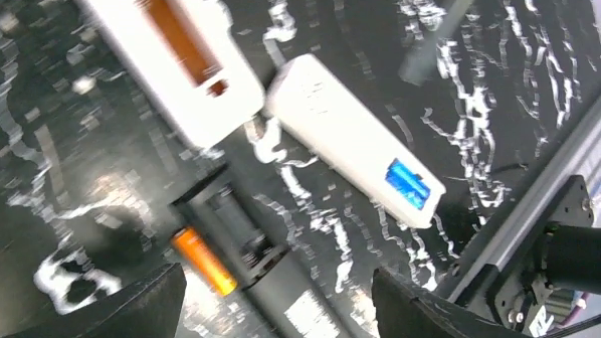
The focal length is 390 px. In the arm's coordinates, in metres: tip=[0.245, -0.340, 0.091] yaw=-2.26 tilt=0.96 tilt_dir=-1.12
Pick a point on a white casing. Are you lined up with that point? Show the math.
White casing: at (307, 99)
Where the gripper would land if lowered straight down: (208, 256)
Offset right in the image: about 0.052 m
Offset up in the image: about 0.088 m
Image right, in the arm's axes = (cos(yaw), sin(yaw)) = (cos(-2.26), sin(-2.26)) = (-0.636, -0.772)
Image up, in the arm's axes = (-sin(yaw), cos(yaw)) = (0.772, -0.636)
Move = offset right * image right + offset up * image up = 0.052 * (-0.636, -0.772) + 0.088 * (0.772, -0.636) = (0.035, -0.096) m
New position = tip + move = (0.245, -0.340) + (0.035, -0.096) = (0.280, -0.436) m
Distance to move = sqrt(0.035^2 + (-0.096)^2) = 0.102 m
Lined up (within 0.02 m)? 0.102 >= 0.02, so no
